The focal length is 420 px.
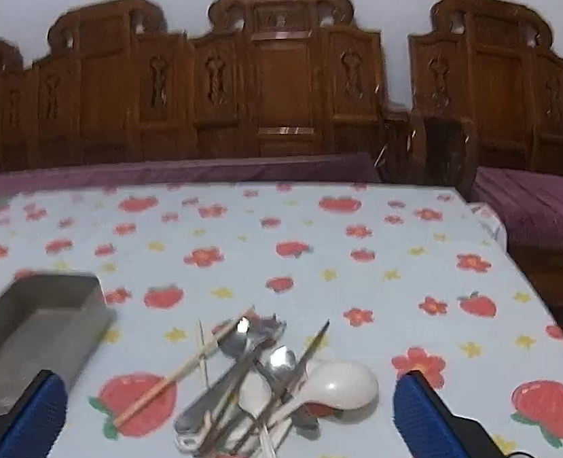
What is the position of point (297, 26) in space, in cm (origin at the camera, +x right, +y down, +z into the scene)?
(7.2, -72.5, 137.6)

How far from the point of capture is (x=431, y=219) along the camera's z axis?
0.69 m

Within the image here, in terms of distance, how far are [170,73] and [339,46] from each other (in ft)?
2.04

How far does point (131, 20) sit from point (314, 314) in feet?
4.75

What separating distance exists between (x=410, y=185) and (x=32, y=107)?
1.53 meters

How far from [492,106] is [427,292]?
1.19 meters

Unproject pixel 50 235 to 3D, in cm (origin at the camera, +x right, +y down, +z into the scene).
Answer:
(-40.6, 0.6, 66.0)

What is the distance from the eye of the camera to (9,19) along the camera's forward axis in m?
1.43

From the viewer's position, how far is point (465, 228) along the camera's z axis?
0.66 metres

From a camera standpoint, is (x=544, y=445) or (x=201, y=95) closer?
(x=544, y=445)

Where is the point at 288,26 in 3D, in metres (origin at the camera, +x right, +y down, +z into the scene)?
(0.041, -0.726, 1.377)

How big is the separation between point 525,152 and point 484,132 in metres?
0.18

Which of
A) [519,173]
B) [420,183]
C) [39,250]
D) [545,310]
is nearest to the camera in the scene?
[545,310]

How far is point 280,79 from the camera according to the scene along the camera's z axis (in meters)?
1.42

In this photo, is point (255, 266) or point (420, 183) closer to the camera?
point (255, 266)

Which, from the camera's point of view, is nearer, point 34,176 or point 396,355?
point 396,355

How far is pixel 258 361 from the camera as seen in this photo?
1.251ft

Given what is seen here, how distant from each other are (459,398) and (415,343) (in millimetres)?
84

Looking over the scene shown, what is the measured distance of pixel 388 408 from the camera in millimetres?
328

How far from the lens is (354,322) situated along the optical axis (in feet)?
1.44

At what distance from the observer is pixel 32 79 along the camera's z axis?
148.5cm

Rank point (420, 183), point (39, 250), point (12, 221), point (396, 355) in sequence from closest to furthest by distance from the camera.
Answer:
1. point (396, 355)
2. point (39, 250)
3. point (12, 221)
4. point (420, 183)

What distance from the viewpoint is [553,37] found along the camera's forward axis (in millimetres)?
1260
